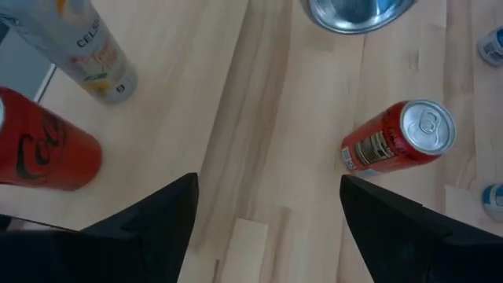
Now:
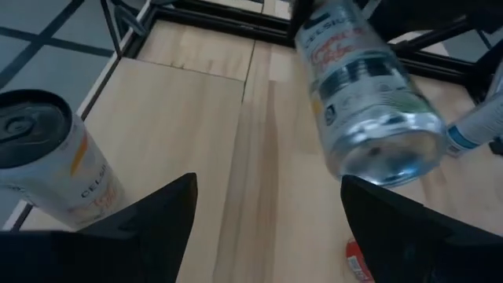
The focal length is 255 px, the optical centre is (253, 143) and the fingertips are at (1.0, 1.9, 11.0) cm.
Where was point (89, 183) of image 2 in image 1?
[83, 33]
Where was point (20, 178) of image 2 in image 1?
[10, 6]
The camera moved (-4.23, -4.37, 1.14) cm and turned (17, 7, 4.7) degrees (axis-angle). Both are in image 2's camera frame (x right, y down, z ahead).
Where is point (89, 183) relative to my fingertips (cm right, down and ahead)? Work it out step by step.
Match in image 1: (83, 33)
Lens distortion: small
Corrected for the turn = (83, 33) rotated by (-17, -7, -4.7) degrees = (43, 124)
Parallax in y = 124 - 183 = -59 px
Pixels from centre = 124 - 143 = -19 px
Depth = (focal length × move down - pixels from centre × move ahead) / parallax = (255 × (-4.37) - (-19) × 1.14) / (-59) = (-1114.35 - (-21.66)) / (-59) = -1092.69 / (-59) = 18.5 cm
Right of the camera = (x - centre x) × depth / focal length = (89 - 253) × 18.5 / 255 = -11.9 cm
Down from the camera = (y - centre y) × depth / focal length = (183 - 143) × 18.5 / 255 = 2.9 cm
From the fingertips = (right, down, depth) - fingertips = (-11.9, 2.9, 18.5) - (1.0, 1.9, 11.0) = (-12.9, 1.0, 7.5) cm
Would closing now pinch that exact spot? no
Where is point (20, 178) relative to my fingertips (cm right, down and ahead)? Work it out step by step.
Match in image 1: (10, 6)
Lens distortion: small
Corrected for the turn = (10, 6) rotated by (-17, -7, -4.7) degrees = (-35, 102)
Parallax in y = 102 - 178 = -76 px
Pixels from centre = 102 - 143 = -41 px
Depth = (focal length × move down - pixels from centre × move ahead) / parallax = (255 × (-4.37) - (-41) × 1.14) / (-76) = (-1114.35 - (-46.74)) / (-76) = -1067.61 / (-76) = 14.0 cm
Right of the camera ≈ -13.0 cm
Down from the camera ≈ 1.9 cm
From the fingertips = (right, down, depth) - fingertips = (-13.0, 1.9, 14.0) - (1.0, 1.9, 11.0) = (-14.0, 0.0, 3.0) cm
Would closing now pinch that exact spot? no
